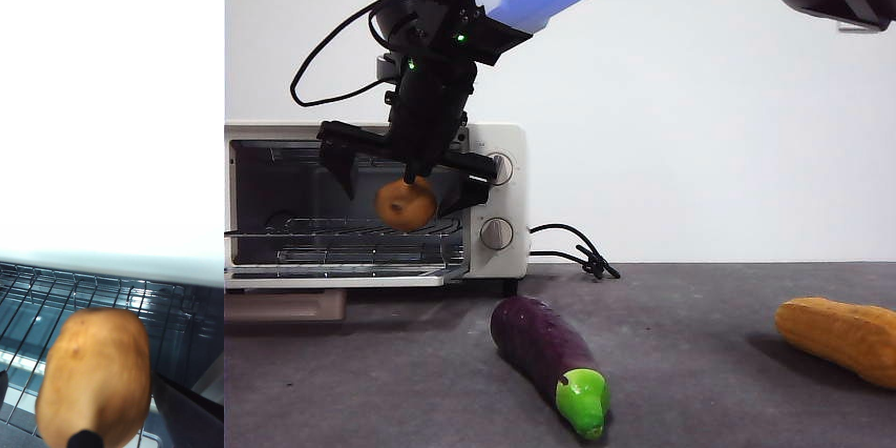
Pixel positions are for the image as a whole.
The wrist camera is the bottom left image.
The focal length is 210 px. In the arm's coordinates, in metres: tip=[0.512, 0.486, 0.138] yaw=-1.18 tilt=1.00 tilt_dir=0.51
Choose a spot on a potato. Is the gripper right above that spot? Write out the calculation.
Potato: at (97, 373)
Spot straight below the gripper: (82, 375)
Offset right in the image ~ 0.014 m
Offset up in the image ~ -0.019 m
Image right, in the arm's axes = (cos(yaw), sin(yaw)) = (cos(-1.18), sin(-1.18)) = (0.381, -0.925)
Image up, in the arm's axes = (-sin(yaw), cos(yaw)) = (0.925, 0.381)
Move = offset right * image right + offset up * image up = 0.014 * (0.381, -0.925) + (-0.019) * (0.925, 0.381) = (-0.012, -0.020) m
Goal = tip + move = (0.512, 0.486) + (-0.012, -0.020) = (0.500, 0.466) m
Length of the move = sqrt((-0.012)**2 + (-0.020)**2) = 0.023 m
Lined up (within 0.02 m)? 0.023 >= 0.02, so no
